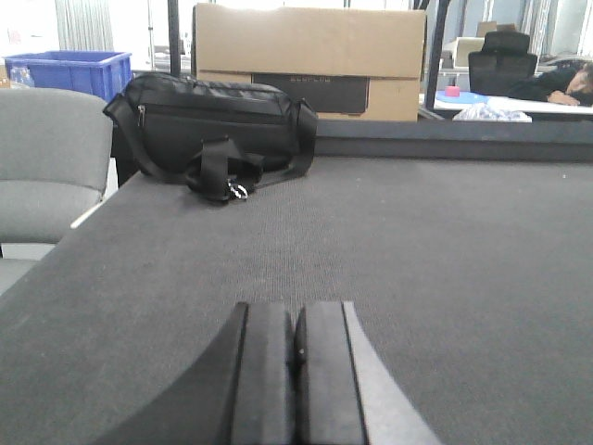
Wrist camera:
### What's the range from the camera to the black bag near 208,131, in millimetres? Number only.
762

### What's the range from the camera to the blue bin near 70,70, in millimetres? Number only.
1360

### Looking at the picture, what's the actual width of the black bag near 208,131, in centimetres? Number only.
32.0

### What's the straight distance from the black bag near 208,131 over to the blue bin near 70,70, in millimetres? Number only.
826

